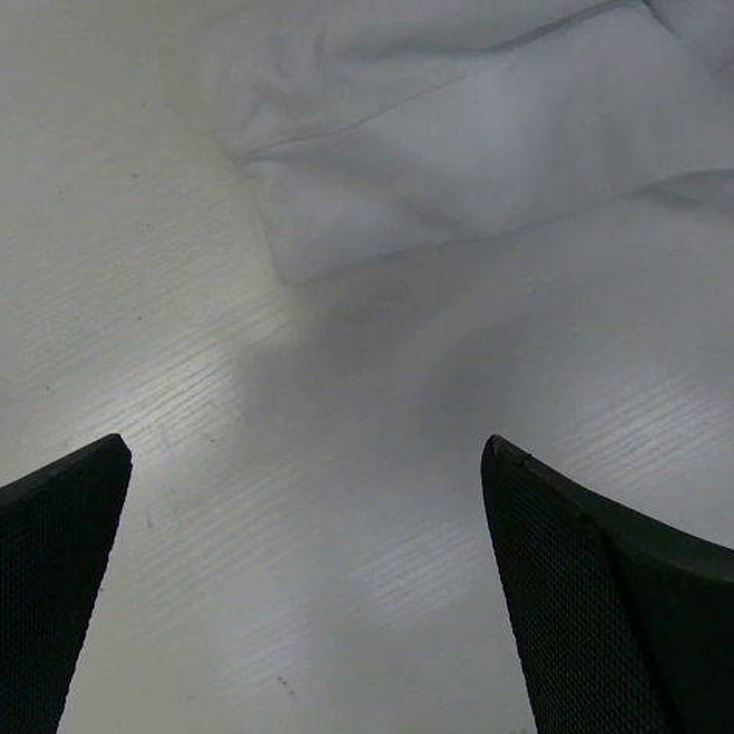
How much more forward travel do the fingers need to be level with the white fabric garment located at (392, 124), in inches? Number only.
7.2
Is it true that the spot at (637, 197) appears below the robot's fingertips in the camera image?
no
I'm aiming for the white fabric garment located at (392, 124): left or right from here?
right
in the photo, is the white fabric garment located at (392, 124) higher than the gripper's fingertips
yes
